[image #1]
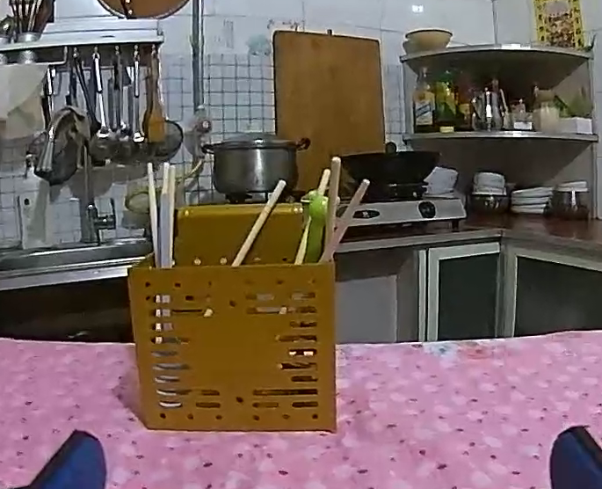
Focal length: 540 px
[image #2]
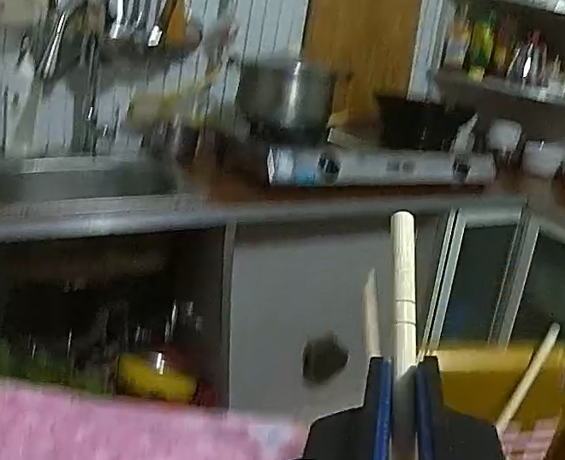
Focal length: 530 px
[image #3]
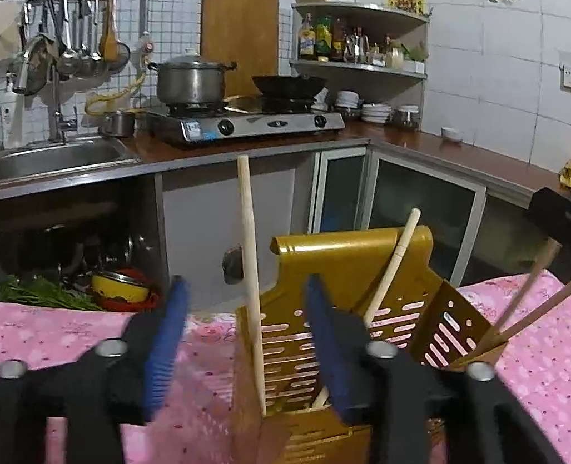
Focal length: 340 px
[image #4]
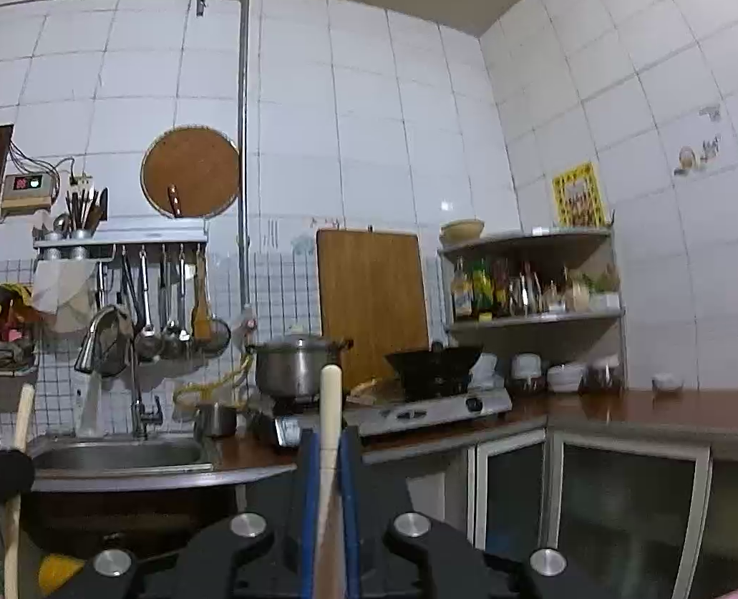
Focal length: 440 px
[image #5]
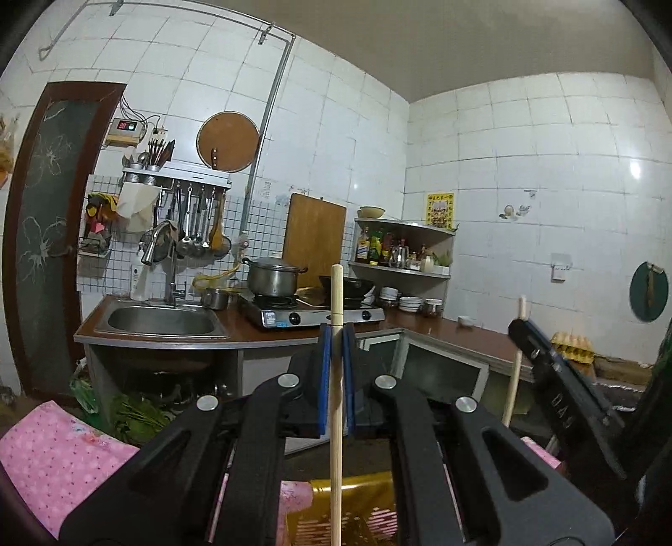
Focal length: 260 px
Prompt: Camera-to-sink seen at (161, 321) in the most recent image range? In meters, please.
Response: ~0.85 m

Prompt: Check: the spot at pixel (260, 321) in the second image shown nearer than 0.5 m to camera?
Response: No

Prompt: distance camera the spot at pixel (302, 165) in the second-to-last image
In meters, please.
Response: ~1.64 m

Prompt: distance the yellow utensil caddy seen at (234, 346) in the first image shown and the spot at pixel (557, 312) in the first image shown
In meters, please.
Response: ~1.29 m

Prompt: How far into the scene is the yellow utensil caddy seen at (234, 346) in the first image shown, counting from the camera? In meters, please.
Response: ~0.39 m

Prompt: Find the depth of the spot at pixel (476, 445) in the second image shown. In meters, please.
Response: ~0.08 m

